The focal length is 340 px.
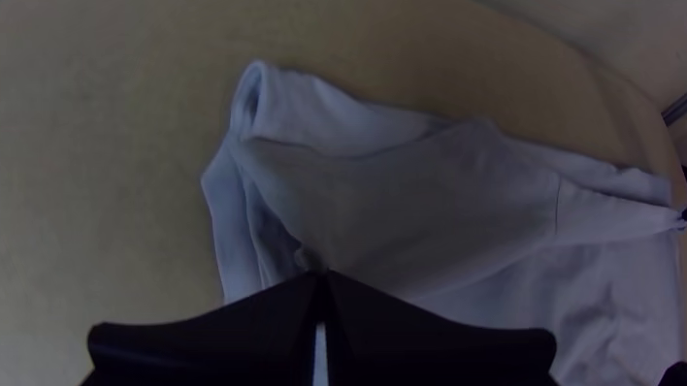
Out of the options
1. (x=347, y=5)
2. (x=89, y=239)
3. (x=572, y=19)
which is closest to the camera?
(x=89, y=239)

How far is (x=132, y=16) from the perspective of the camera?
0.21 m

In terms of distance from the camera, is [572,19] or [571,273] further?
[572,19]

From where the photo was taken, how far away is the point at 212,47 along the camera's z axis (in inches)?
8.46

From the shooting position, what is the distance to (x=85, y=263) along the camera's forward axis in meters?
0.14

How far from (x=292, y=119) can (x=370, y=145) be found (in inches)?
1.98

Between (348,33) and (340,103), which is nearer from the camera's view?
(340,103)

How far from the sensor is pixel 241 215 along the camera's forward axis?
0.17 m

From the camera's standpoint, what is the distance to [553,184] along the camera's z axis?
24.6 cm

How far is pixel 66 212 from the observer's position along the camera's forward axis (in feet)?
0.47

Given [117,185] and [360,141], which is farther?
[360,141]

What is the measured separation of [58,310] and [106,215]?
0.204ft

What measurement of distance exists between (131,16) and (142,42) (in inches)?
1.55

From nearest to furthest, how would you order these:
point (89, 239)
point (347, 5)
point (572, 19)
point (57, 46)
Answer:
point (89, 239) < point (57, 46) < point (347, 5) < point (572, 19)

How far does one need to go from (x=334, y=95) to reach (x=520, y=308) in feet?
0.64

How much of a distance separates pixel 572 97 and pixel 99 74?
0.50 meters

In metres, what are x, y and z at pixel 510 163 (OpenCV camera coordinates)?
(0.129, -0.022, 0.234)

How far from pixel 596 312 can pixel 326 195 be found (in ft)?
0.86

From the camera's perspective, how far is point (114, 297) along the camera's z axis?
13.7cm

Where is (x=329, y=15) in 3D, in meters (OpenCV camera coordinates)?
(-0.010, -0.153, 0.260)

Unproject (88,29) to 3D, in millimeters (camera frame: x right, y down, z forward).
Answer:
(-207, -136, 191)

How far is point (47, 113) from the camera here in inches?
6.23

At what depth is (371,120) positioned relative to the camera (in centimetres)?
21.0
